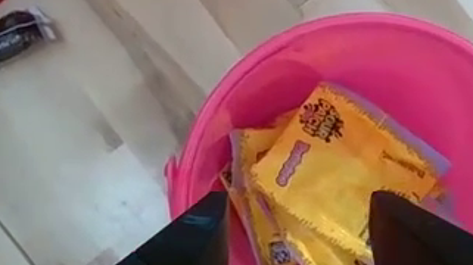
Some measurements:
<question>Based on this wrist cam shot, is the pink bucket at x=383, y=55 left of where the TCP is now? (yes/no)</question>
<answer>no</answer>
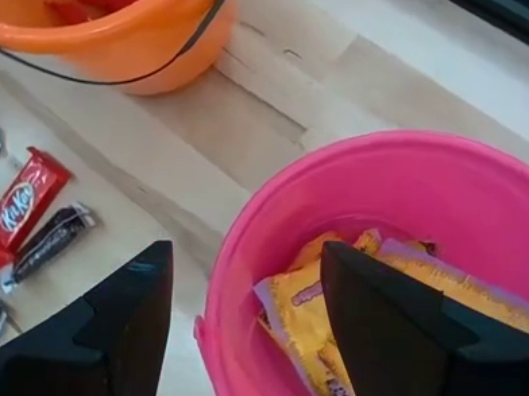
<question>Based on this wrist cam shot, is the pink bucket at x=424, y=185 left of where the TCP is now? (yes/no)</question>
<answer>no</answer>
